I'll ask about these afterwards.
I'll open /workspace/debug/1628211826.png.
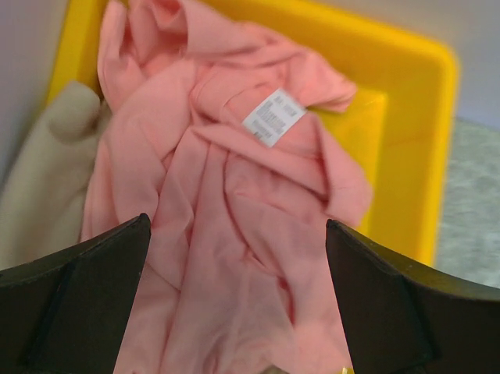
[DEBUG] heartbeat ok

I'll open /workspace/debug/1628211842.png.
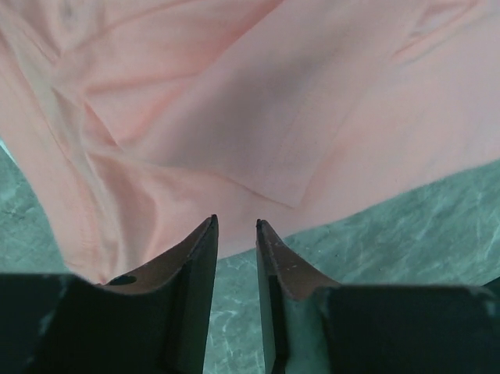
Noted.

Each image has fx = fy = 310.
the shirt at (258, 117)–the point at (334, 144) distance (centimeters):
5.4
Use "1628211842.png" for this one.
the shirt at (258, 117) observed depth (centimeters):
18.4
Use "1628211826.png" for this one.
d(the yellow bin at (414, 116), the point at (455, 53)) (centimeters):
4.9
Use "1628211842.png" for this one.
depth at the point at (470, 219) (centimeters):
24.2
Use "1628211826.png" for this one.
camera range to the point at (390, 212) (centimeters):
23.2
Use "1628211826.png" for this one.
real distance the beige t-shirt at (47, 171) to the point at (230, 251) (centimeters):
11.0
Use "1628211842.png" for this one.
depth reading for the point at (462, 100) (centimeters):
19.9
